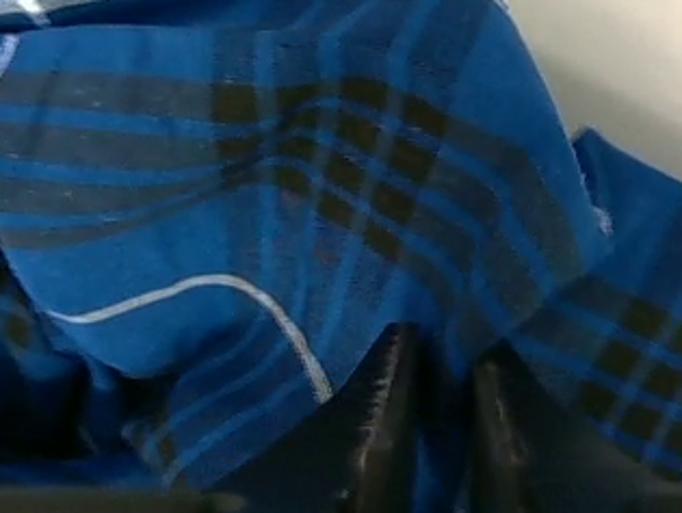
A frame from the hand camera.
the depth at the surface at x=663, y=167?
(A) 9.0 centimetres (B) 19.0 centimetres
B
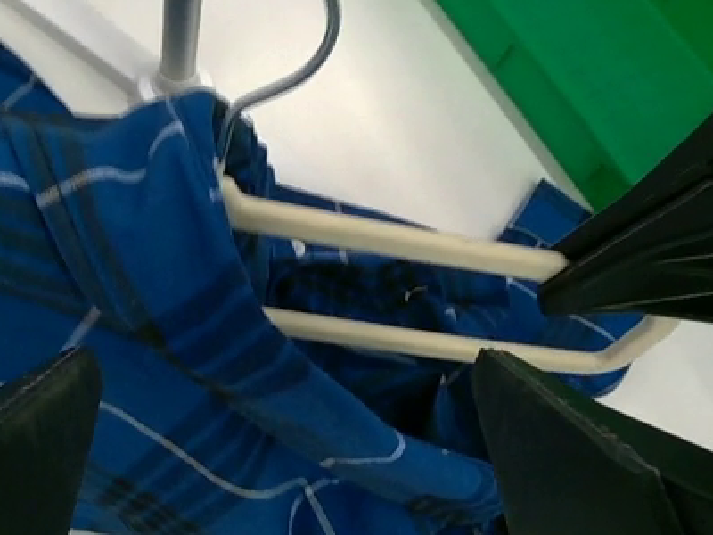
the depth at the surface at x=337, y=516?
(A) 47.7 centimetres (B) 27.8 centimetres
B
